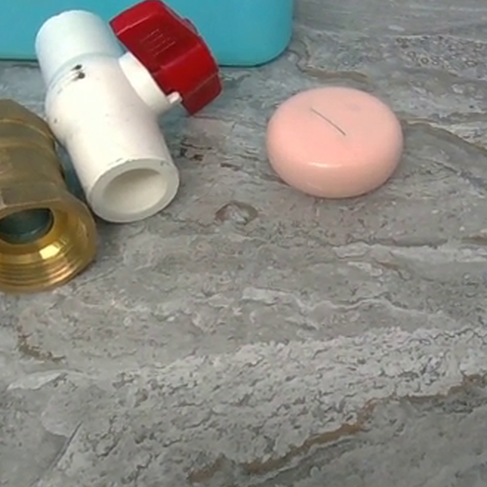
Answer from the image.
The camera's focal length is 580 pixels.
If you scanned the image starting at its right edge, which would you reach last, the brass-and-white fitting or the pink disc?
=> the brass-and-white fitting
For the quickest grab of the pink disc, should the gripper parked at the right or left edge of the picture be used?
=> right
